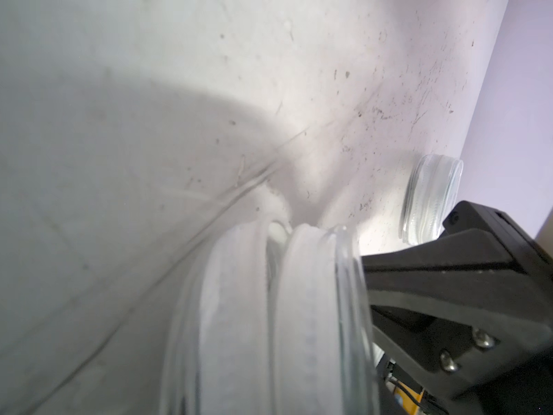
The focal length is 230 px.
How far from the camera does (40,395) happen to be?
0.055m

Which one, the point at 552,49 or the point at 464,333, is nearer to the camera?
the point at 464,333

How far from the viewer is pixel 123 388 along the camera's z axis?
0.226 ft

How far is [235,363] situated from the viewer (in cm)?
5.5

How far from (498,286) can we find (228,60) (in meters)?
0.119

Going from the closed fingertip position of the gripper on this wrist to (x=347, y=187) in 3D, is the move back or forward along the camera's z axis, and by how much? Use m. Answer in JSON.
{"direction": "forward", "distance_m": 0.042}

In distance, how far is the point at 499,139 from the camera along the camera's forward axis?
0.536 metres

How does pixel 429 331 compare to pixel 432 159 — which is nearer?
pixel 429 331

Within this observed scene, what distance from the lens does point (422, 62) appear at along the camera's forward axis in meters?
0.178

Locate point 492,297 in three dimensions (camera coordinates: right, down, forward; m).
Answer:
(0.079, 0.031, 0.081)

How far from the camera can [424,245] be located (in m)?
0.103

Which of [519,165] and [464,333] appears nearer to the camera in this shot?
[464,333]

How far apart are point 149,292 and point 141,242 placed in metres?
0.015

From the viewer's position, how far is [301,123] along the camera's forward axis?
0.092 metres

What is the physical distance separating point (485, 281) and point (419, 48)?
16.0 centimetres

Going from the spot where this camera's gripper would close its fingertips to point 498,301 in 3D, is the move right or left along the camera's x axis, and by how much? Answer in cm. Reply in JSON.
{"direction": "right", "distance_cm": 7.5}

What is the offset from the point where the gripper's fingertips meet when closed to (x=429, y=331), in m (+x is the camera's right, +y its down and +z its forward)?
(0.070, 0.008, 0.016)

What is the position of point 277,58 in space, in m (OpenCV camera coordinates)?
(0.000, -0.045, 0.075)

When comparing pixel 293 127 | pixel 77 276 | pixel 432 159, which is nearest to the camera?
pixel 77 276

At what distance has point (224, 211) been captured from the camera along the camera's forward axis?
0.254ft

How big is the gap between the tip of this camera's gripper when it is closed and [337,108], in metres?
0.097

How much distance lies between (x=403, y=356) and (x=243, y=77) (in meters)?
0.129

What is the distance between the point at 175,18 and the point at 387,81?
0.130 meters

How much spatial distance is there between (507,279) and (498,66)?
705mm

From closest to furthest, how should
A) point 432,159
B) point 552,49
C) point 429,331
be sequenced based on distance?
1. point 429,331
2. point 432,159
3. point 552,49

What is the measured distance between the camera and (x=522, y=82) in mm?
498

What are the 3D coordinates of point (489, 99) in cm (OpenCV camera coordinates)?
(52.2, -24.7, 53.8)
